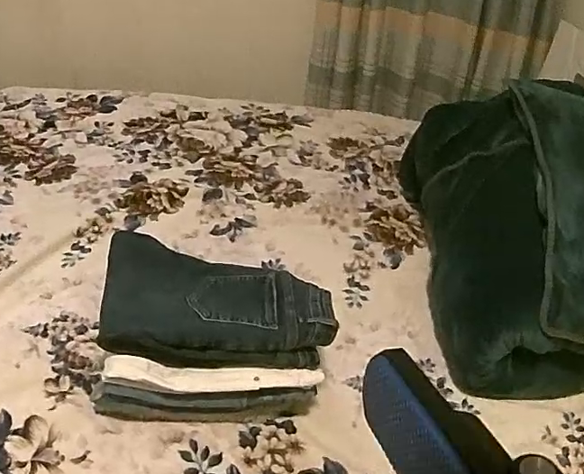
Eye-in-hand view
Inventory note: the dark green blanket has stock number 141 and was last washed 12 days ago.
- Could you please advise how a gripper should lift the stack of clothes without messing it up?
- Support the stack from underneath and keep it level so the layers don't slide apart.
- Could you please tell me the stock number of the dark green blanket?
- Stock number 141.
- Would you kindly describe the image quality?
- Somewhat soft and grainy, with dim lighting.
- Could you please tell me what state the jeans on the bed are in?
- They are neatly folded and lying flat in a stack.
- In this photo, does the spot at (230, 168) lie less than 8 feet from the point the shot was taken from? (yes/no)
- yes
